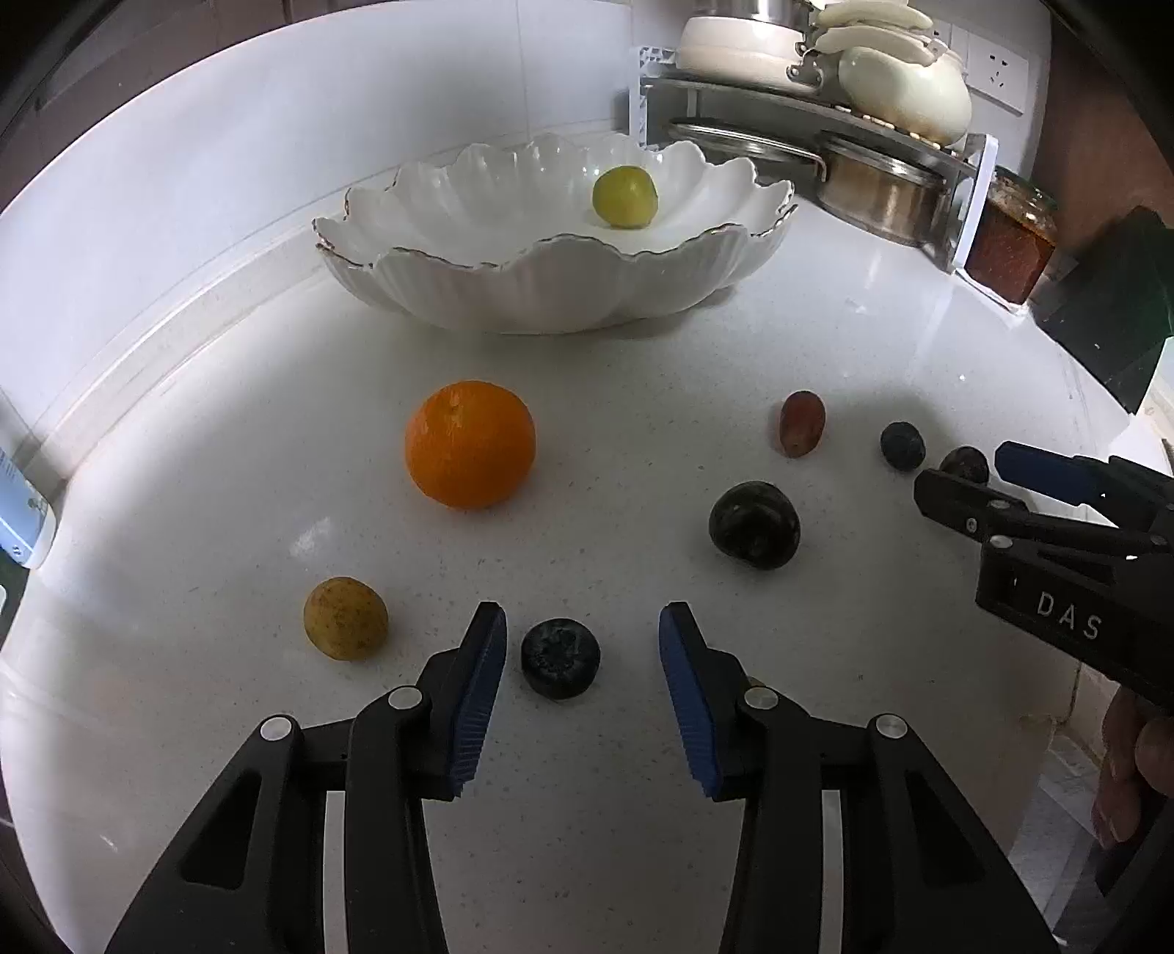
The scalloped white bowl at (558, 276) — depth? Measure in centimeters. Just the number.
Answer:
14.7
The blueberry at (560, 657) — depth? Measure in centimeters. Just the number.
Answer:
11.3
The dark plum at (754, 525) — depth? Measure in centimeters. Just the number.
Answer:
12.6
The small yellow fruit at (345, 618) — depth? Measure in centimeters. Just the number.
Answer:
11.2
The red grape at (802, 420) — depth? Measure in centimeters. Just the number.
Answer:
16.0
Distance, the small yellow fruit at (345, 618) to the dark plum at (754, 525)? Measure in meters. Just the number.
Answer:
0.121
